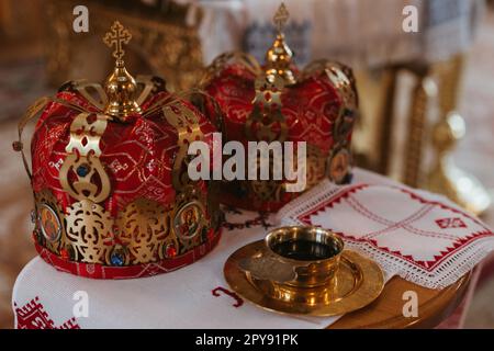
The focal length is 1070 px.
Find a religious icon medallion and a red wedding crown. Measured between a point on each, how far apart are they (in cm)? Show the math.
Religious icon medallion: pixel (49, 223), depth ≈ 112.7 cm
Red wedding crown: pixel (118, 176), depth ≈ 108.6 cm
Gap in the image plane ≈ 9.1 cm
Depth gap = 112.7 - 108.6 = 4.1 cm
Total distance = √(gap in the image plane² + depth gap²) = √(9.1² + 4.1²) = 10.0 cm
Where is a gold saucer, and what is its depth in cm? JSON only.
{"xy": [310, 301], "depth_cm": 107.1}
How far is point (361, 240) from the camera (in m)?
1.189
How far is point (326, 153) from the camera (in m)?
1.265
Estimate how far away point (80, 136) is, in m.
1.092
